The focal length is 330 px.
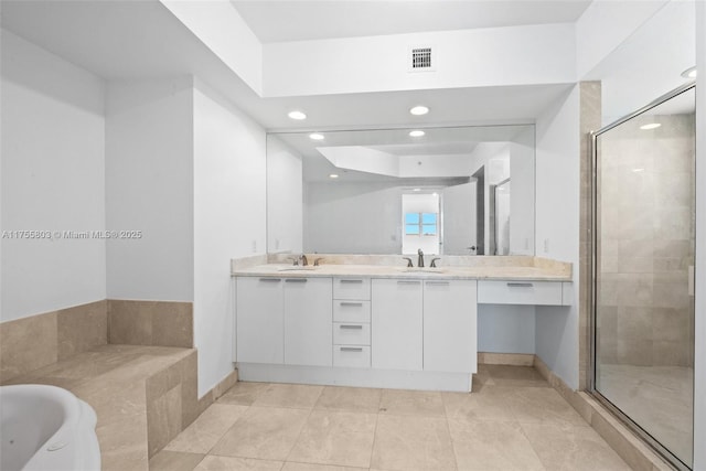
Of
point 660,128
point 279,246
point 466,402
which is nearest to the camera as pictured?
point 660,128

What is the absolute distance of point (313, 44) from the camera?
7.67 feet

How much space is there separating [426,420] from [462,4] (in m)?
2.53

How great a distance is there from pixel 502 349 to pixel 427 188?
5.28 feet

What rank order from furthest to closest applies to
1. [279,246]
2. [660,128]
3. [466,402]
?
[279,246] > [466,402] > [660,128]

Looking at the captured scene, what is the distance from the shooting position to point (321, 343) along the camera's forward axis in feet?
8.30

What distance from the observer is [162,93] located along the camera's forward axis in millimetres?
2100

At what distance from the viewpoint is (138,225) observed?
213 cm

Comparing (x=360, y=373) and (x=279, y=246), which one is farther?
(x=279, y=246)

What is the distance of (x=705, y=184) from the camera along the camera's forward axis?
1.24m

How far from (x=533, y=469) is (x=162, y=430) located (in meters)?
1.91

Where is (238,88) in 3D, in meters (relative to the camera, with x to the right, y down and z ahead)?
(-0.78, -1.00, 2.27)

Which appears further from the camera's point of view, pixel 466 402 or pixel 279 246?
pixel 279 246

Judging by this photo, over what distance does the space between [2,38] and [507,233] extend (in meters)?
3.47

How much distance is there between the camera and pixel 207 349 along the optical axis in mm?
2246

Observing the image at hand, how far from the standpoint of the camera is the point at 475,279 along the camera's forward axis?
2.41 m

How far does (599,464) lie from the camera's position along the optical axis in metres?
1.67

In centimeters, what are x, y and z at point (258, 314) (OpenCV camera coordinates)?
(-73, 61, 258)

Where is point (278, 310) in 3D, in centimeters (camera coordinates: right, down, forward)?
(-57, 58, 256)

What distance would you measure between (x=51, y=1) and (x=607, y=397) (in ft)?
11.5

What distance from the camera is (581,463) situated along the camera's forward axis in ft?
5.50

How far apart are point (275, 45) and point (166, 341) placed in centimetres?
213

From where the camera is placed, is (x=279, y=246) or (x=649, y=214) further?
(x=279, y=246)
